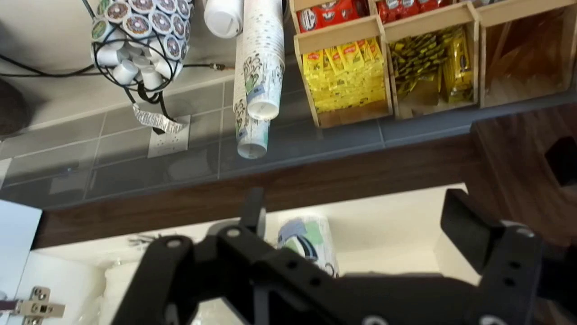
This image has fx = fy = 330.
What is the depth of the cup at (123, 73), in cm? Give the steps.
Physical size ≈ 5.4 cm
Opposite edges: (116, 81), (133, 64)
Size in pixels = √((133 - 116)² + (81 - 64)²) = 24 px
Distance = focal length × physical size / size in pixels = 330 × 5.4 / 24 = 74.3 cm
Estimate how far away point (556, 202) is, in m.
0.280
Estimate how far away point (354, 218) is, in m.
0.408
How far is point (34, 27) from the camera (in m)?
0.884
